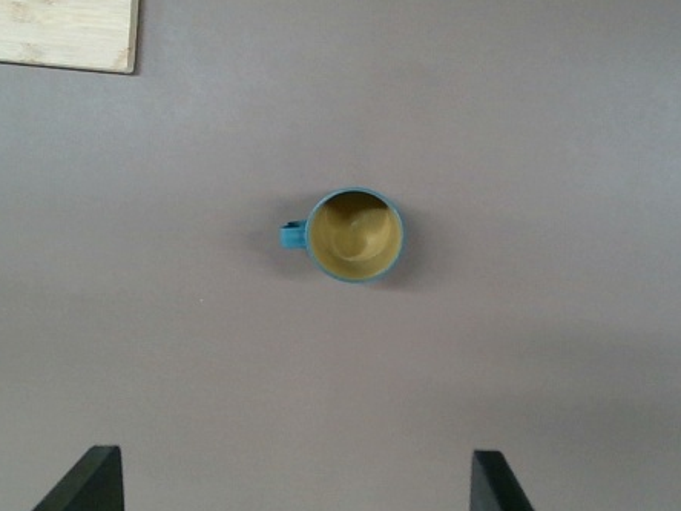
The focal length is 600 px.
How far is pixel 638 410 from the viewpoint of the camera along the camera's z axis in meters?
0.61

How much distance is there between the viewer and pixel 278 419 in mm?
634

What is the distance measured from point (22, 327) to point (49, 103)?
0.24m

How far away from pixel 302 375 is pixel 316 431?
6.4 centimetres

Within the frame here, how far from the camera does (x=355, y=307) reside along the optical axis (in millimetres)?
613

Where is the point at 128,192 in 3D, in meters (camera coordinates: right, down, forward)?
(-0.218, -0.065, 0.609)

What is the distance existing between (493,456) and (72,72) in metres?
0.59

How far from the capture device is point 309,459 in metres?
0.64

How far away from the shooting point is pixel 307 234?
556 mm

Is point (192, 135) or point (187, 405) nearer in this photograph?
point (192, 135)

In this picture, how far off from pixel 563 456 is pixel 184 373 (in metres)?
0.41

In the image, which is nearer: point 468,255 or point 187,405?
point 468,255

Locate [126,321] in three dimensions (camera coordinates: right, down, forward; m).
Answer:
(-0.226, 0.070, 0.628)

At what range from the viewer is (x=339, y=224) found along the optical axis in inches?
23.64

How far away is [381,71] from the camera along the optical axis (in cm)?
57.8

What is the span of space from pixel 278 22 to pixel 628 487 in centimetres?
59.8

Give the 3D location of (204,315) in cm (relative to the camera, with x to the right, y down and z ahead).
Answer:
(-14.2, 6.2, 62.2)

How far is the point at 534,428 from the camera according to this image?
620 millimetres

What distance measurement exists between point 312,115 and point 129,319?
0.29 meters

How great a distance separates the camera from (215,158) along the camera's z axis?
23.57 inches

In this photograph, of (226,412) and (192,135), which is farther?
(226,412)
